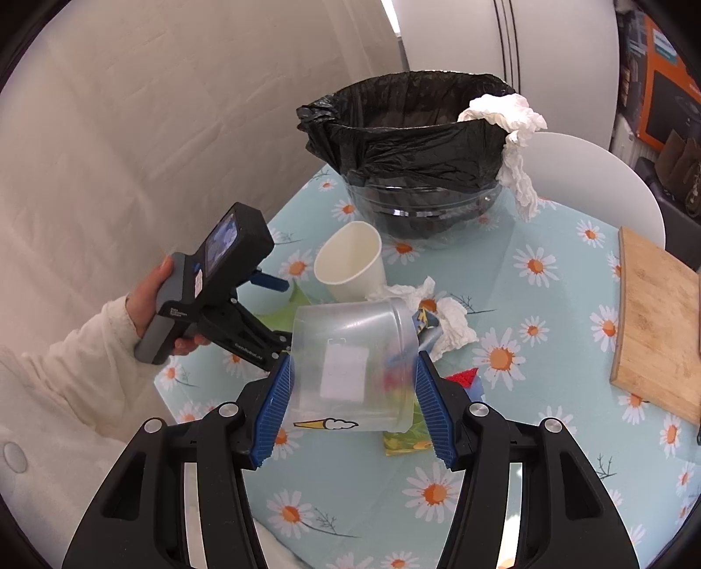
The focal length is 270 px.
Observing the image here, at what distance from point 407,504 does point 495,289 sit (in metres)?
0.258

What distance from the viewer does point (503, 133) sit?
0.638ft

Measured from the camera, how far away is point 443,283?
316mm

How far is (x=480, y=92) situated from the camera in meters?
0.261

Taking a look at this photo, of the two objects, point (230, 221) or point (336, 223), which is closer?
point (230, 221)

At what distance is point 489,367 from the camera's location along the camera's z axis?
0.811 ft

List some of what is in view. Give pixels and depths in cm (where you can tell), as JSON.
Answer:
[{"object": "white chair", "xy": [591, 175]}, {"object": "clear plastic cup", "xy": [352, 363]}, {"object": "white tissue", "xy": [512, 144], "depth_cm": 17.9}, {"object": "black bag", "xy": [416, 140], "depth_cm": 19.8}, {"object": "wooden cutting board", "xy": [657, 324]}]

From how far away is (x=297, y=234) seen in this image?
445 millimetres

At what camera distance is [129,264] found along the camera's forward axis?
444 millimetres

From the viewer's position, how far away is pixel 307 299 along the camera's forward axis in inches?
14.19

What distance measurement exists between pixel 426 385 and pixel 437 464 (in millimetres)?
181

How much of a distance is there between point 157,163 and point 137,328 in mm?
419

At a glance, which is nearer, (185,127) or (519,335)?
(519,335)

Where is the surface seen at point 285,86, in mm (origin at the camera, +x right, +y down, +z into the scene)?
(-179, -571, 579)

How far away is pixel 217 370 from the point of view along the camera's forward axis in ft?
1.140

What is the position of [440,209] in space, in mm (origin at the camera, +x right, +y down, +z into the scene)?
(98, -88, 269)

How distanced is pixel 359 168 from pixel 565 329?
28.8 cm

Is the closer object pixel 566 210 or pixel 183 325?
pixel 183 325
